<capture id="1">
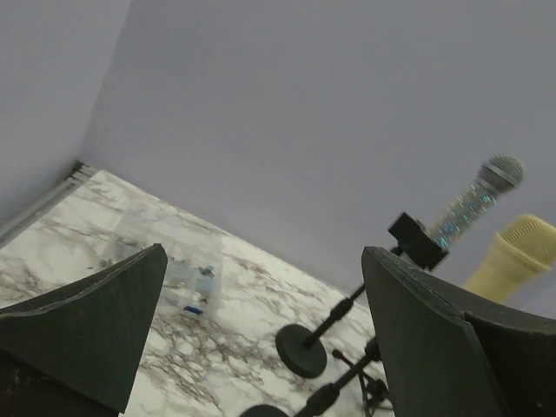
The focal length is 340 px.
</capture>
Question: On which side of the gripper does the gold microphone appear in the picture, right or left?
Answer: right

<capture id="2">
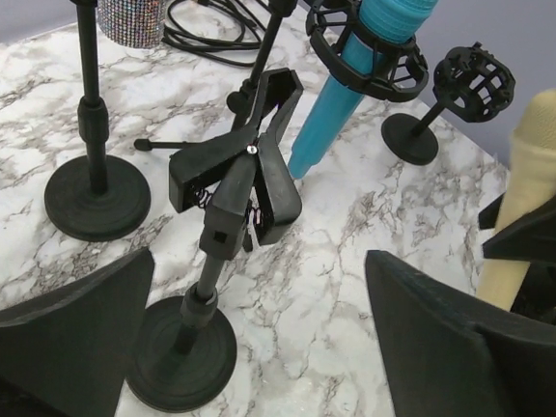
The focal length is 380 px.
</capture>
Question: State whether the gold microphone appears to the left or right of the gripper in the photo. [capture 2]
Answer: right

